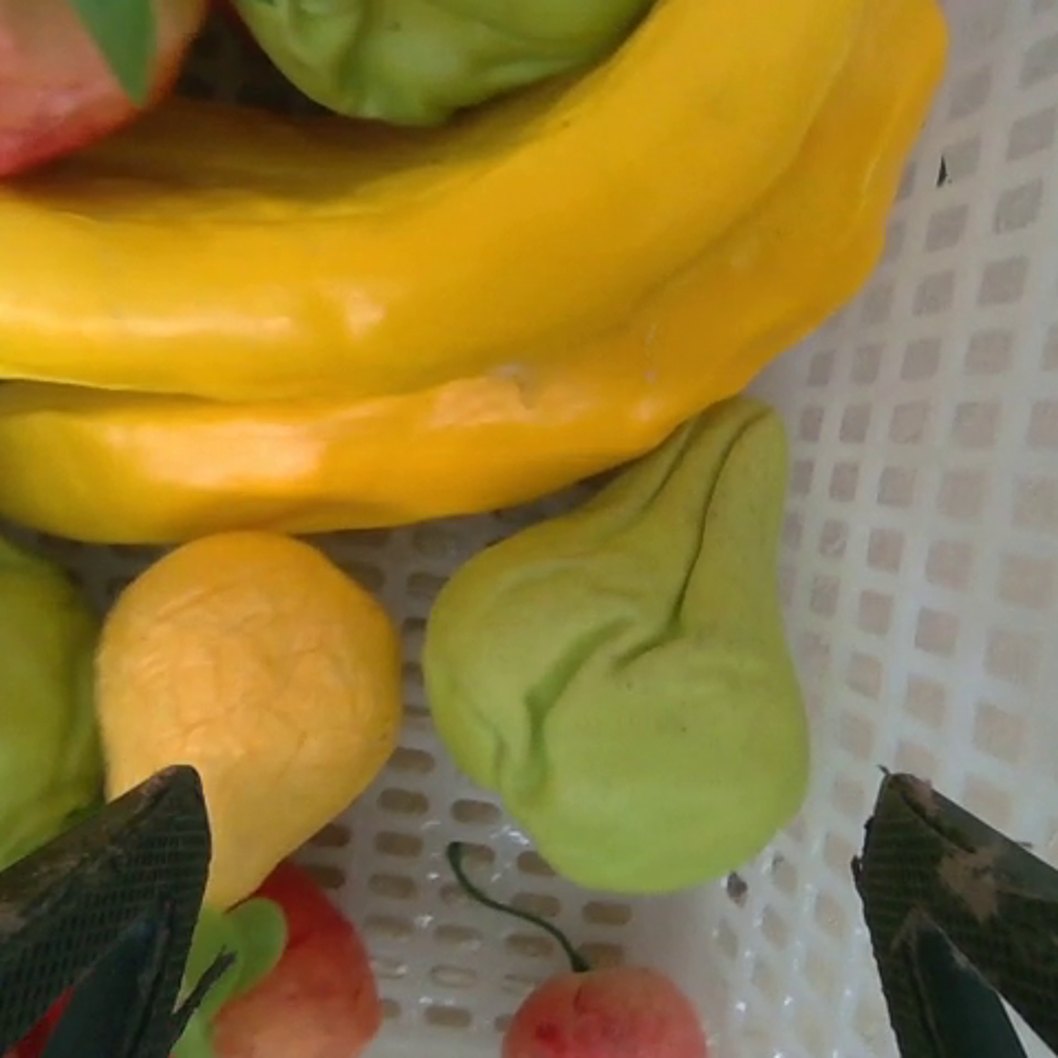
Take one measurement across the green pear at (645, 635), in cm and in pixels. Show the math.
Real size ≈ 6.1 cm
Edge pixels: (569, 512), (771, 838)
Apparent size = √((771 - 569)² + (838 - 512)²) = 384 px
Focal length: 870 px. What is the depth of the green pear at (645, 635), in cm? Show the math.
Distance from the camera = focal length × real size / apparent size = 870 × 6.1 / 384 = 13.8 cm
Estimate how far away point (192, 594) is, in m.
0.137
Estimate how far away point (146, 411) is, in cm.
13.9
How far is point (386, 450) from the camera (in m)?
0.142
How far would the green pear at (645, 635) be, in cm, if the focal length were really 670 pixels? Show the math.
Distance from the camera = focal length × real size / apparent size = 670 × 6.1 / 384 = 10.6 cm
